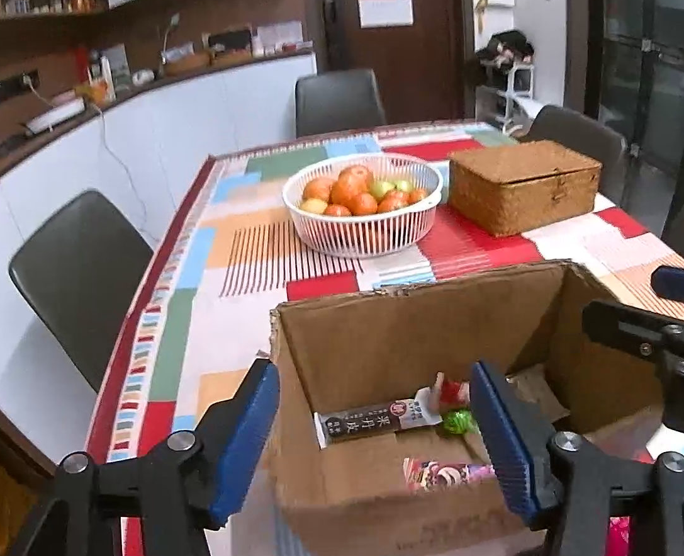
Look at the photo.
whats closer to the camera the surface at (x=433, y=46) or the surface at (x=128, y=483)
the surface at (x=128, y=483)
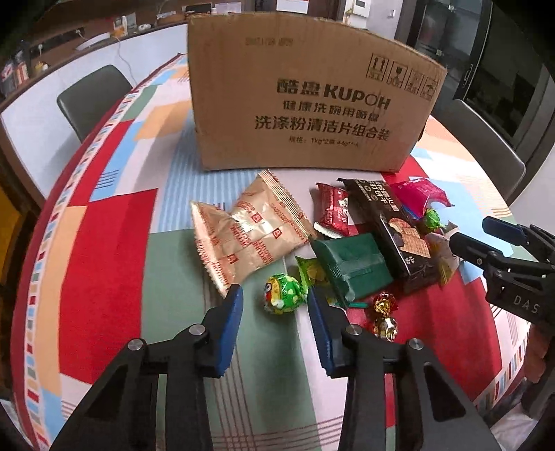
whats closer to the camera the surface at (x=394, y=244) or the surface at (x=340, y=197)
the surface at (x=394, y=244)
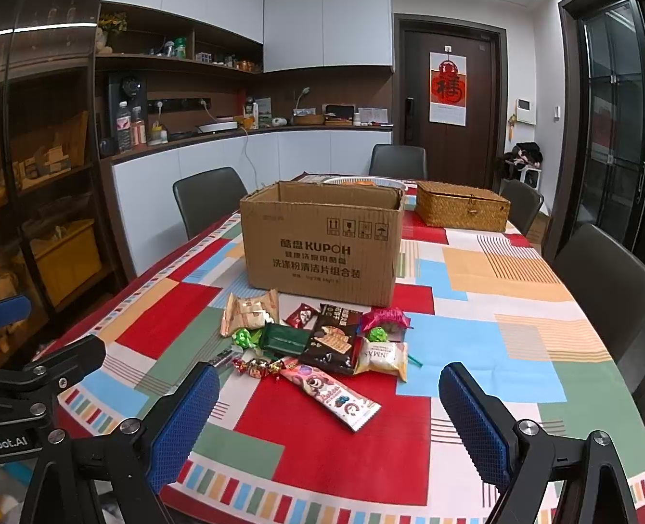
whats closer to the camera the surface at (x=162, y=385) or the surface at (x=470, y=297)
the surface at (x=162, y=385)
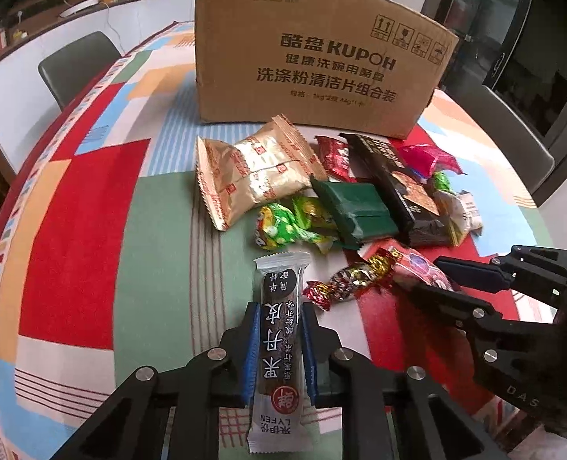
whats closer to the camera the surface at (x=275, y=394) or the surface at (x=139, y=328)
the surface at (x=275, y=394)
